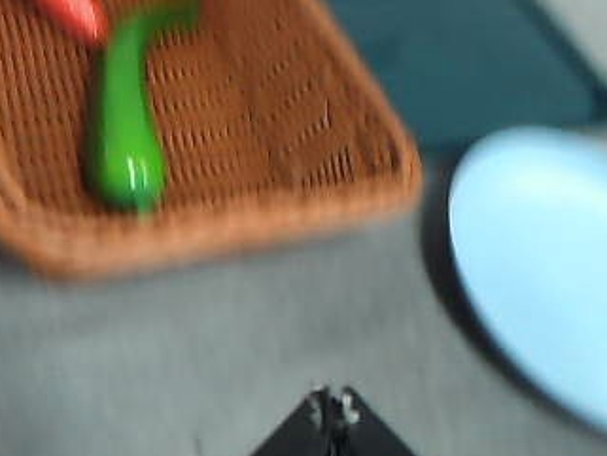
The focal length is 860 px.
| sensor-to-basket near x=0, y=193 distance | 30.5 cm |
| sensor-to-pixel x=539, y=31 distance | 62.6 cm |
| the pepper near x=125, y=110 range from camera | 37.9 cm |
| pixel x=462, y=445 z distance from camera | 38.4 cm |
